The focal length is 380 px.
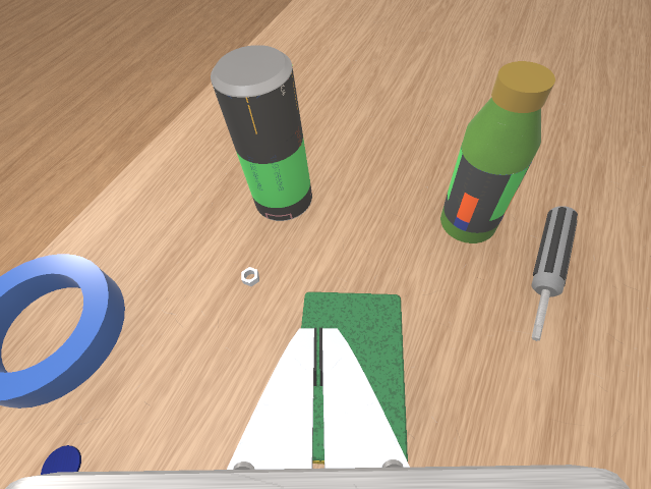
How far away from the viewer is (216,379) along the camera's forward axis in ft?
0.870

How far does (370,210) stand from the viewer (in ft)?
1.108

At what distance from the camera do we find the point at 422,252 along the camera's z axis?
1.016 feet

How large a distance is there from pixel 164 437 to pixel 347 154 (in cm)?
28.4

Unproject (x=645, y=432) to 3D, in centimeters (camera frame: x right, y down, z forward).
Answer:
(19.4, 11.4, 22.9)

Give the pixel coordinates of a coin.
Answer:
(62,460)

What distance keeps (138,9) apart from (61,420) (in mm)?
2597

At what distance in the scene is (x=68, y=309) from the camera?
1.000 feet

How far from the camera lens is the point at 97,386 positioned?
0.881 ft

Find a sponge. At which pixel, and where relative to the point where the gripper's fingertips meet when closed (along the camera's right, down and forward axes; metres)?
(371, 348), offset (0.032, 0.023, 0.059)

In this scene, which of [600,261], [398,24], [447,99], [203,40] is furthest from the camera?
[203,40]

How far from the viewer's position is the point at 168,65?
183.6cm

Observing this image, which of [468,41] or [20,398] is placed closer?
[20,398]

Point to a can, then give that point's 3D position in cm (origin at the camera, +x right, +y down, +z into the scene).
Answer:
(265, 127), at (-3.9, -7.7, 24.9)

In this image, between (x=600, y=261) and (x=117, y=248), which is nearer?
(x=600, y=261)

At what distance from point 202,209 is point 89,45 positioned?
2.253 m

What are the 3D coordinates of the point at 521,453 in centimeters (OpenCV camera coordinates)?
(11.8, 12.6, 22.7)

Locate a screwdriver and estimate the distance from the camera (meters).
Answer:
(552, 260), 0.273 meters

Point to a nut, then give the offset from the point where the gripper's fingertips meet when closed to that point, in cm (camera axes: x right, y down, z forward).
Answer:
[247, 273], offset (-6.0, -1.8, 13.4)

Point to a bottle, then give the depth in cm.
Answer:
[496,152], 23.3 cm

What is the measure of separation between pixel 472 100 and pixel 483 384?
30.2cm

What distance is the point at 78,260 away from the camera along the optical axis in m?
0.301

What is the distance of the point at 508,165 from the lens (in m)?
0.237
